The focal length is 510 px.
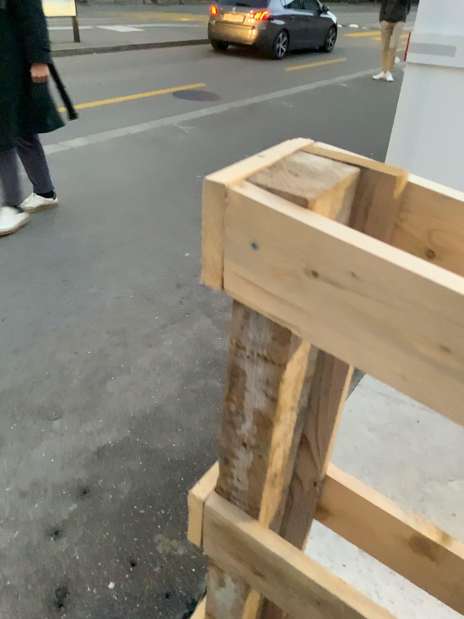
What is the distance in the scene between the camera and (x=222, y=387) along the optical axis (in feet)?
6.06

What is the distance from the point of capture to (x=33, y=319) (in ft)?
7.49

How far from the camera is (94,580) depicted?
4.17 ft

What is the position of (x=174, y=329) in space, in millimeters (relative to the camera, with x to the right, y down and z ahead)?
(-251, 114, 2250)

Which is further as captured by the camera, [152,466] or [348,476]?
[152,466]

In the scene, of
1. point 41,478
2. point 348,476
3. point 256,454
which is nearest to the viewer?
point 256,454

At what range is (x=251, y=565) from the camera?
0.82m

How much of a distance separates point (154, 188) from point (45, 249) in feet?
3.80

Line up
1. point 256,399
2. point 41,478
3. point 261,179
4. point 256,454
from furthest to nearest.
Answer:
point 41,478 > point 256,454 > point 256,399 > point 261,179

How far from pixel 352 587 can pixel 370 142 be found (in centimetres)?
284

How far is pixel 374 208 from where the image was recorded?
0.60 m

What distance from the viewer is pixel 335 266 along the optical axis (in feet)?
1.58

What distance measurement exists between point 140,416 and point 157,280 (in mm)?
988

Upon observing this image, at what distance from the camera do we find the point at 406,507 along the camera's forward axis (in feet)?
5.01

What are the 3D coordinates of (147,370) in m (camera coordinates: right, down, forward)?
(-0.33, 0.26, 2.00)

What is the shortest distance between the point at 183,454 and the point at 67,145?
3810 mm

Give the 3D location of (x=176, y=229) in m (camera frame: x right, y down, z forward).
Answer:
(-0.34, -0.45, 3.18)

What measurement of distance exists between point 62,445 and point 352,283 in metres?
1.42

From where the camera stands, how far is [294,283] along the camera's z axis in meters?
0.52

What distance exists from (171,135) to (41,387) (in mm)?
3651

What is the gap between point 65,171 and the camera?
406cm

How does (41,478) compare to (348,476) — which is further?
(41,478)

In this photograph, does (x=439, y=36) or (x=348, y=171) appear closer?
(x=348, y=171)
